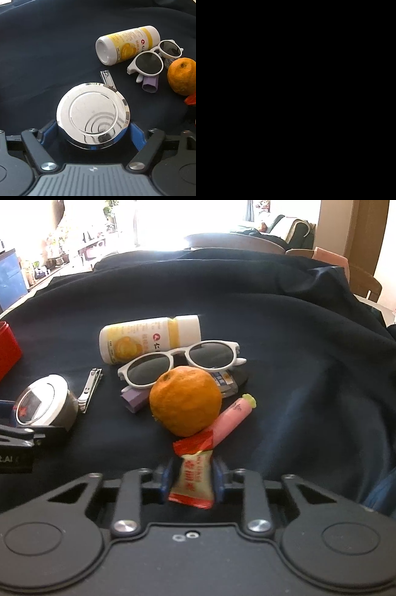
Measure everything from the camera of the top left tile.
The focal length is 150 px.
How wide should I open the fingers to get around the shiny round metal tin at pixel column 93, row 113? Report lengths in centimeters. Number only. 7
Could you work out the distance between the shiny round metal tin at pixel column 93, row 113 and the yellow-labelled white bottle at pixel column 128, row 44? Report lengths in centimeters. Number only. 12
